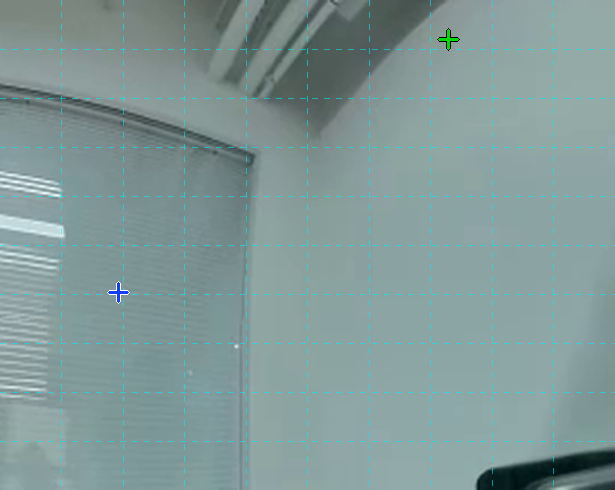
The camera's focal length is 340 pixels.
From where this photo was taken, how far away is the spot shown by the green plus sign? Around 114.0 cm
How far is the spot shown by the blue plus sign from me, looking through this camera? Around 97.2 cm
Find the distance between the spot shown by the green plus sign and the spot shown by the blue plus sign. Around 136.0 cm
